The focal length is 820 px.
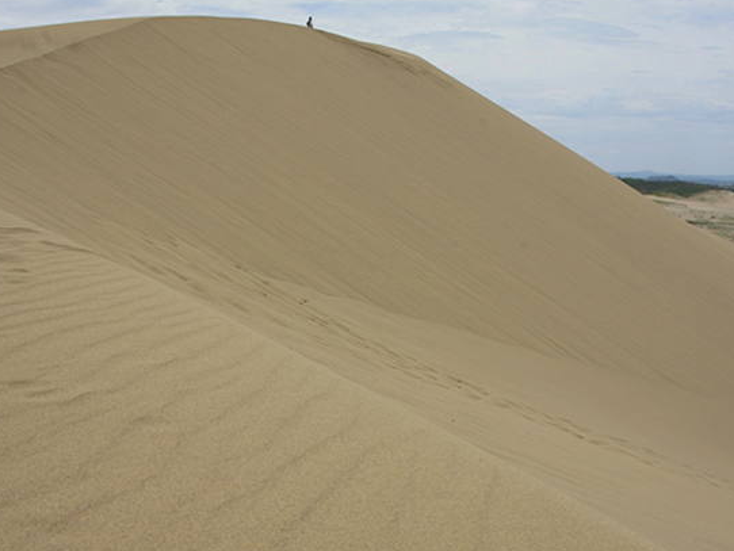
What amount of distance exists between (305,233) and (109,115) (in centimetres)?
295

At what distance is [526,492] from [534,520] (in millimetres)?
213

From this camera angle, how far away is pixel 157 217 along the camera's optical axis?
25.4ft

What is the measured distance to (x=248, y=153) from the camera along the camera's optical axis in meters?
10.2

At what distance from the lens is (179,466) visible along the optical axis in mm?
2389

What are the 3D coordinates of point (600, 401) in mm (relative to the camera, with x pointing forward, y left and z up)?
(7059, -2047, -1100)

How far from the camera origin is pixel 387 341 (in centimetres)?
654

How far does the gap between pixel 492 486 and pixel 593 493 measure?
1.32 m

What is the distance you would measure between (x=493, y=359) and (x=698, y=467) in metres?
2.07

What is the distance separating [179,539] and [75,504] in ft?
1.02

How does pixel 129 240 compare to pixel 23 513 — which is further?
pixel 129 240

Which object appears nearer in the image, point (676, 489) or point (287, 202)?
point (676, 489)

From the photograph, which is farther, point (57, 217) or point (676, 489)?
point (57, 217)

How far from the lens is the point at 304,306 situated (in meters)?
6.78

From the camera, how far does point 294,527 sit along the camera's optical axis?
7.07 feet

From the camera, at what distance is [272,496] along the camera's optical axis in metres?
2.30

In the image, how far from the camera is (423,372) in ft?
19.0

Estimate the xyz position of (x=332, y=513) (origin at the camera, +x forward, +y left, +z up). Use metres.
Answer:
(2.25, 0.10, -0.67)

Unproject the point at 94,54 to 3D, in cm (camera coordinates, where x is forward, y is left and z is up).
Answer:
(1137, 357, 286)

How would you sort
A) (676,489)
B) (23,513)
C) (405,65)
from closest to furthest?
(23,513)
(676,489)
(405,65)

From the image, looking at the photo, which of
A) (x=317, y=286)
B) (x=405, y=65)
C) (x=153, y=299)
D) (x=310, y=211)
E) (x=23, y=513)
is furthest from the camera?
(x=405, y=65)

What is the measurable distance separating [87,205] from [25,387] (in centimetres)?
476

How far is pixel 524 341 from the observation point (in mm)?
8196
